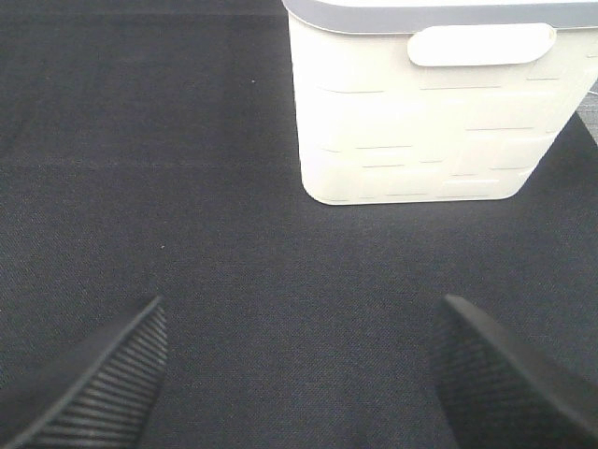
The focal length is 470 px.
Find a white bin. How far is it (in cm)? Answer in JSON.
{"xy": [434, 104], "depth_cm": 32.0}
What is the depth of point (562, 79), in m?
0.31
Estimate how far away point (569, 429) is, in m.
0.07
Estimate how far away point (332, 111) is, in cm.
32.5
